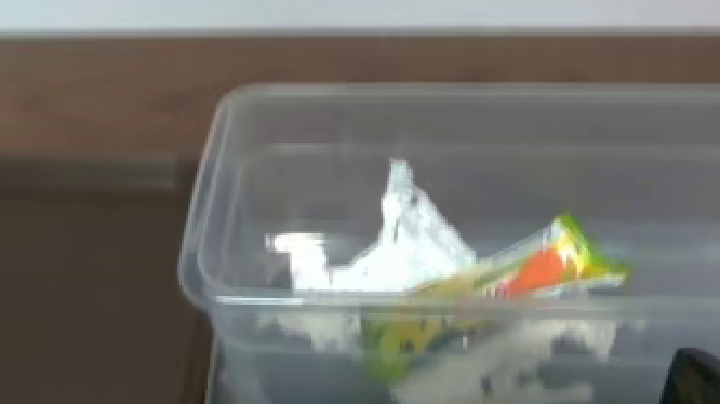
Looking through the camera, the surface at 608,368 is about 0.27 metres away.
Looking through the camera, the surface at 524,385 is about 0.28 metres away.
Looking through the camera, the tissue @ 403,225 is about 0.36 metres away.
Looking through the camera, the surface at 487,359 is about 0.27 metres away.
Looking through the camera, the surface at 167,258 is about 0.38 metres away.
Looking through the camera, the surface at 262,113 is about 0.33 metres away.
